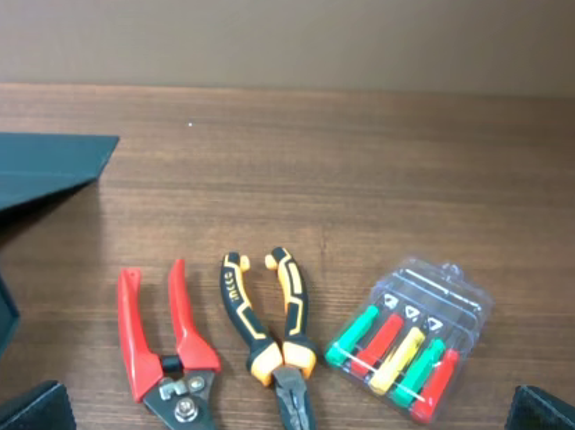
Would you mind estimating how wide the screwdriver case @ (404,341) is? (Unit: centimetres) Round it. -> 7 centimetres.
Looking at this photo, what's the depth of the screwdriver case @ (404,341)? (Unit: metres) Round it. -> 0.28 metres.
